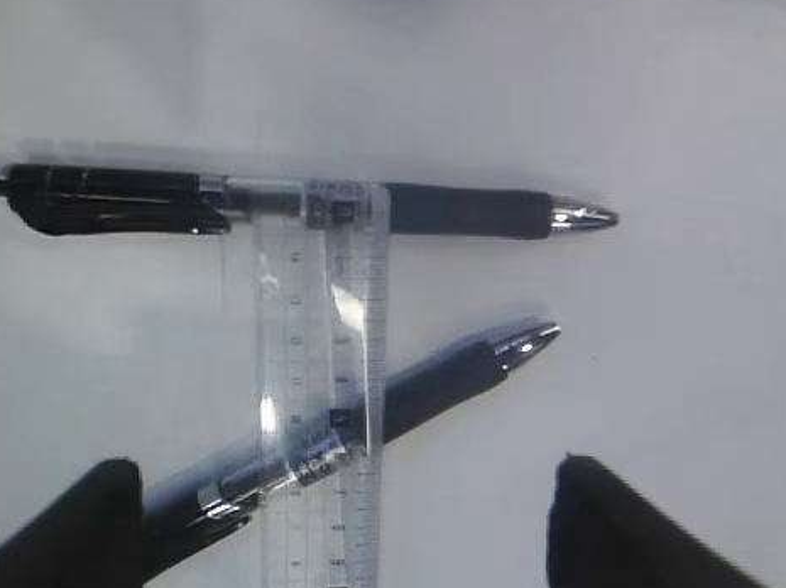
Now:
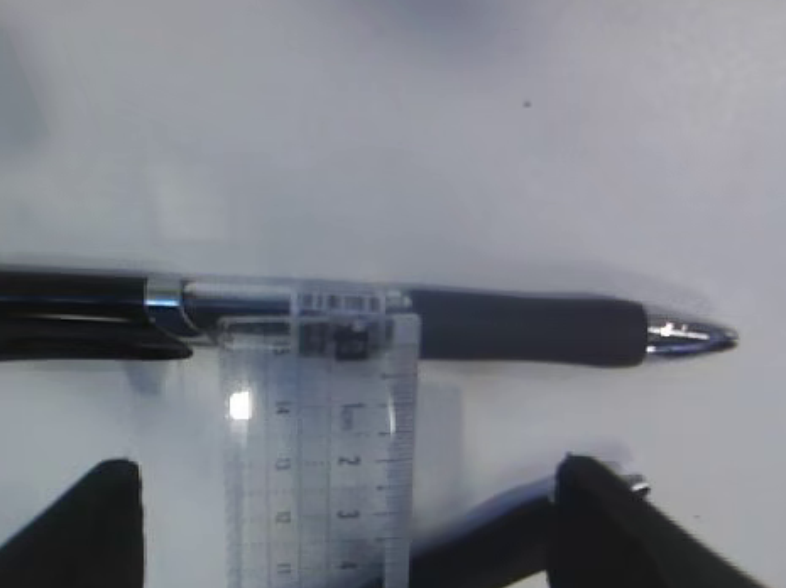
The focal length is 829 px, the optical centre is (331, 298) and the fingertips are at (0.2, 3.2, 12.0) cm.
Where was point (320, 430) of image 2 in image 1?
[322, 284]
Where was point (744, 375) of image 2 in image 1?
[625, 246]
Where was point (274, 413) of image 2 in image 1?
[289, 269]
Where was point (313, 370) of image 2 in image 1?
[316, 239]
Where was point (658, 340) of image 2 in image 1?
[562, 220]
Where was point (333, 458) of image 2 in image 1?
[331, 305]
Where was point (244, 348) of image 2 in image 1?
[267, 223]
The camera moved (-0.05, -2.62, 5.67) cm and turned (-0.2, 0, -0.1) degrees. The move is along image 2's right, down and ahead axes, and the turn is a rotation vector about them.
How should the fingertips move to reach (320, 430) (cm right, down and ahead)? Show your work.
Same point in image 1: (322, 284)
Lens distortion: small
With the camera's turn undone = (322, 284) rotated by (0.2, 0, 0.1) degrees = (322, 281)
Disparity in y = 281 - 430 = -149 px
Pixels from centre = 281 - 298 = -17 px
Depth = (focal length * move down - pixels from centre * move ahead) / disparity = (829 * (-2.62) - (-17) * 5.67) / (-149) = (-2171.98 - (-96.39)) / (-149) = -2075.59 / (-149) = 13.9 cm
Right of the camera = (x - centre x) * depth / focal length = (320 - 331) * 13.9 / 829 = -0.2 cm
Down from the camera = (y - centre y) * depth / focal length = (430 - 298) * 13.9 / 829 = 2.2 cm
From the fingertips = (right, down, depth) - fingertips = (-0.2, 2.2, 13.9) - (0.2, 3.2, 12.0) = (-0.4, -1.0, 1.9) cm
Between the fingers? no
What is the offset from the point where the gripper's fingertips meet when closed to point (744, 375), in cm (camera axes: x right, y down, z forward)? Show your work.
Same point in image 1: (625, 246)
Lens distortion: small
With the camera's turn undone = (625, 246) rotated by (0.2, 0, 0.1) degrees = (625, 244)
Disparity in y = 244 - 375 = -131 px
Pixels from centre = 244 - 298 = -54 px
Depth = (focal length * move down - pixels from centre * move ahead) / disparity = (829 * (-2.62) - (-54) * 5.67) / (-131) = (-2171.98 - (-306.18)) / (-131) = -1865.8 / (-131) = 14.2 cm
Right of the camera = (x - centre x) * depth / focal length = (744 - 331) * 14.2 / 829 = 7.1 cm
Down from the camera = (y - centre y) * depth / focal length = (375 - 298) * 14.2 / 829 = 1.3 cm
From the fingertips = (right, down, depth) - fingertips = (7.1, 1.3, 14.2) - (0.2, 3.2, 12.0) = (6.9, -1.9, 2.2) cm
Between the fingers? no
